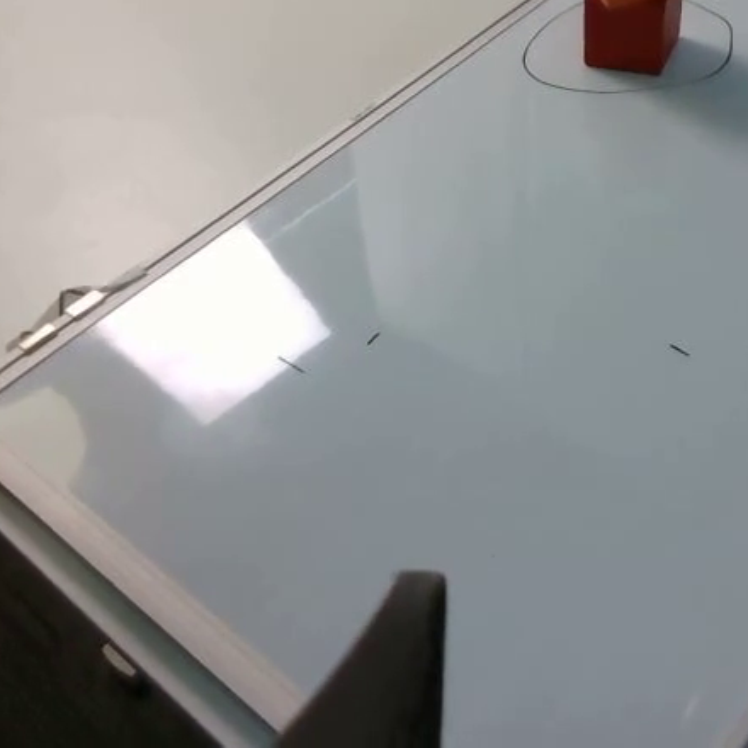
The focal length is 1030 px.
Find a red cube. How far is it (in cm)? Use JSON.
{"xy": [633, 38], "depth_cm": 63.7}
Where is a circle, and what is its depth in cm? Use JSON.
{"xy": [553, 63], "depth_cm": 66.9}
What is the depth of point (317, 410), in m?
0.489
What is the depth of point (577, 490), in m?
0.451
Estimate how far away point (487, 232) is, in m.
0.565
